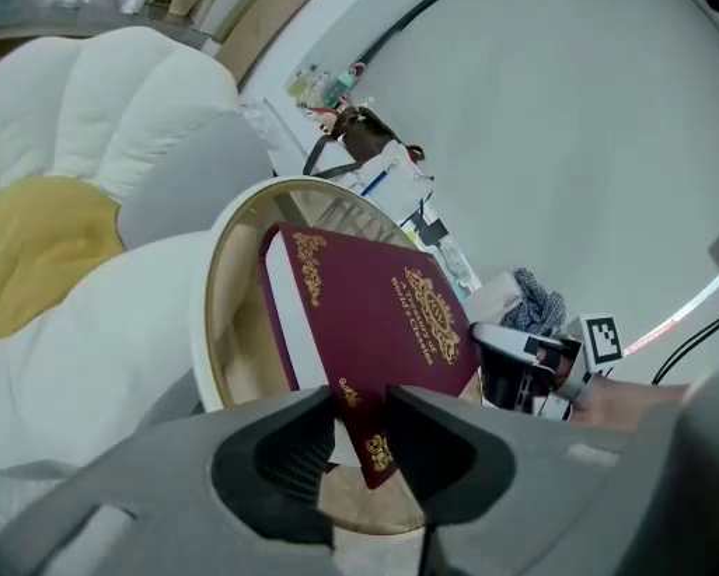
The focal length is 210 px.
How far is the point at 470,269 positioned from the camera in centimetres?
75.8

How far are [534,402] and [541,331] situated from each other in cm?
52.8

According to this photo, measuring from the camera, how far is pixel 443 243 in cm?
73.8

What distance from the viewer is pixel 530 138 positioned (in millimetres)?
537

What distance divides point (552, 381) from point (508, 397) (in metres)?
0.060

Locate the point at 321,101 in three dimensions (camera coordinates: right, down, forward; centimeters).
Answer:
(-18.4, -86.9, 79.0)

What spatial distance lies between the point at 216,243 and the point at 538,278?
0.924m

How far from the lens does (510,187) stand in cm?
62.8

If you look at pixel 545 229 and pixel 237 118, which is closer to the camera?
pixel 237 118

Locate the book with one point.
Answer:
[390,321]

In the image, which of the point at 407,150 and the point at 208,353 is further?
the point at 407,150

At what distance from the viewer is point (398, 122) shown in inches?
30.73

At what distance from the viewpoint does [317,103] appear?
2.554ft

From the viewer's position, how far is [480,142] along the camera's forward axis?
64.0 centimetres

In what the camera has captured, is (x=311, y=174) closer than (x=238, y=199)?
No

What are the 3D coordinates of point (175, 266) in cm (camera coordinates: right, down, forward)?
(-26.6, -2.9, 25.3)

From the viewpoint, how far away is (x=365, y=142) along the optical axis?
78.3 centimetres

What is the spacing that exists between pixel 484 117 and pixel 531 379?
0.908m
